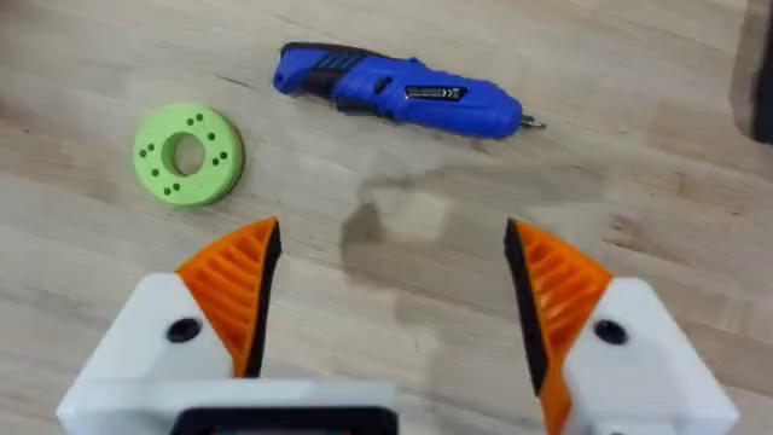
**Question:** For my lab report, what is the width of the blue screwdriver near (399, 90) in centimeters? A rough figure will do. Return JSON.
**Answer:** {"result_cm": 5}

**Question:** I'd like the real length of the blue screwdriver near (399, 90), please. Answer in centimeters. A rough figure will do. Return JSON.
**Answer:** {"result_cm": 20}

